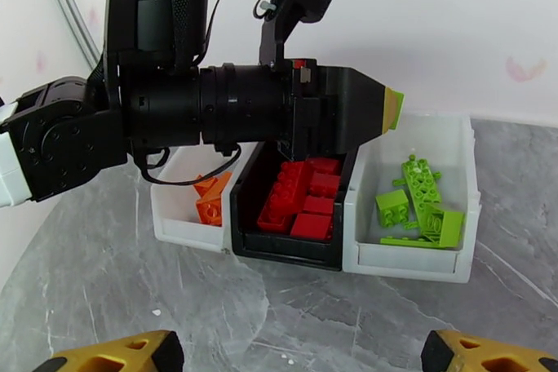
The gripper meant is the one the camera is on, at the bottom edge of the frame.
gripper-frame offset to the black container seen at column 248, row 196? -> 5.6 centimeters left / 9.8 centimeters down / 26.2 centimeters forward
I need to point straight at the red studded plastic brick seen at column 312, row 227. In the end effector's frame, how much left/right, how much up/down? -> 1.2 centimeters right / 11.7 centimeters down
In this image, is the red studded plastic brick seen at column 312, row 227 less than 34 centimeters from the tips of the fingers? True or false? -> true
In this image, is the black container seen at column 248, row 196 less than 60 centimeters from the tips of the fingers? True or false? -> true
